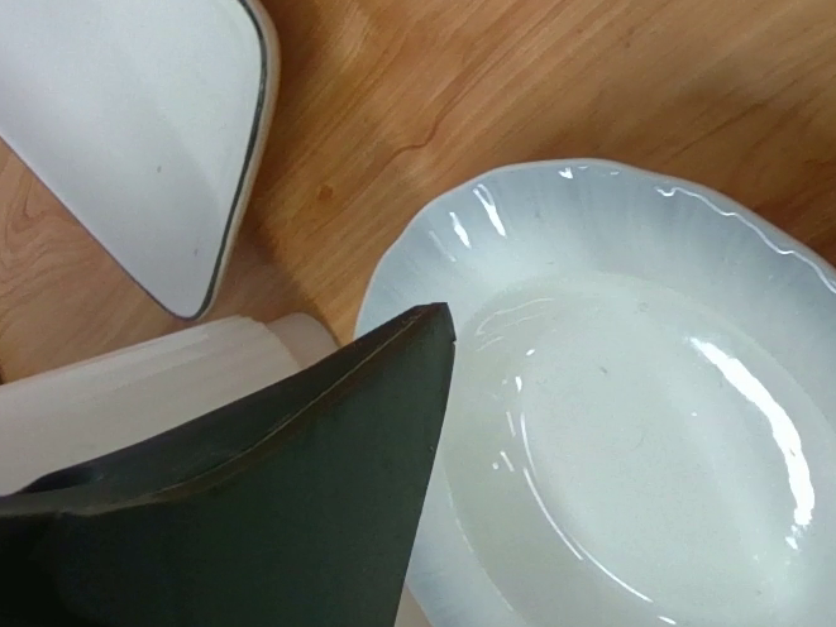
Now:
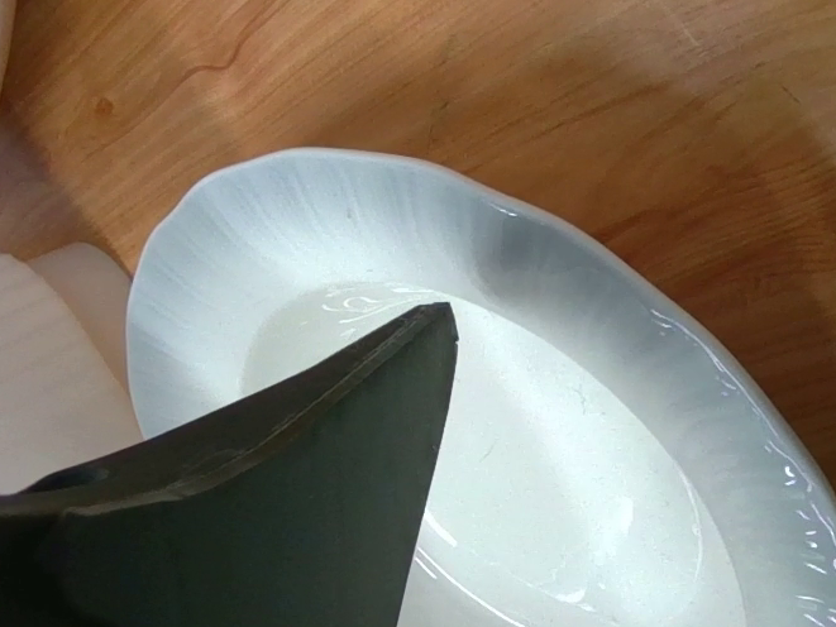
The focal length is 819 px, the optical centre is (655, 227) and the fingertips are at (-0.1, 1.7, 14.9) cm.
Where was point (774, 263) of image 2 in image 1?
out of view
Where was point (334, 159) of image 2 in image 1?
[528, 169]
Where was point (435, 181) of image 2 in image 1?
[607, 173]
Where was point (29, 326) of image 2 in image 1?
[263, 369]
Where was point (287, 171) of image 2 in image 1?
[490, 186]
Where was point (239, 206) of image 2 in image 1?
[451, 224]
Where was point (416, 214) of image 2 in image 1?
[591, 205]
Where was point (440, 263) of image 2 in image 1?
[609, 247]
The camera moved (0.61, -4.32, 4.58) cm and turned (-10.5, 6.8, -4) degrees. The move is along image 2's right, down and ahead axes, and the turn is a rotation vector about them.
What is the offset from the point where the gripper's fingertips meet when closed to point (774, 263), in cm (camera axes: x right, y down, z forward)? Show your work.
In image 1: out of view, so can't triangulate
Depth by eye ≈ 17.2 cm
Right of the camera = (x - centre x) · depth / focal length = (774 - 655) · 17.2 / 819 = 2.5 cm
Down from the camera = (y - centre y) · depth / focal length = (263 - 227) · 17.2 / 819 = 0.8 cm
From the fingertips = (right, down, depth) - fingertips = (2.5, 0.8, 17.2) - (-0.1, 1.7, 14.9) = (2.6, -0.9, 2.3) cm
Would closing now pinch that exact spot? no
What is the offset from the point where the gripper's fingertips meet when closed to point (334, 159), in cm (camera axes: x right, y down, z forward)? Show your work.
In image 1: (528, 169)
Lens distortion: small
Corrected for the turn = (528, 169) rotated by (10.5, -6.8, 4) degrees = (430, -2)
Disparity in y = -2 - 159 = -161 px
Pixels from centre = -2 - 227 = -229 px
Depth = (focal length · move down - pixels from centre · move ahead) / disparity = (819 · (-4.32) - (-229) · 4.58) / (-161) = (-3538.08 - (-1048.82)) / (-161) = -2489.26 / (-161) = 15.5 cm
Right of the camera = (x - centre x) · depth / focal length = (334 - 655) · 15.5 / 819 = -6.1 cm
Down from the camera = (y - centre y) · depth / focal length = (159 - 227) · 15.5 / 819 = -1.3 cm
From the fingertips = (right, down, depth) - fingertips = (-6.1, -1.3, 15.5) - (-0.1, 1.7, 14.9) = (-6.0, -3.0, 0.6) cm
Would closing now pinch that exact spot? no
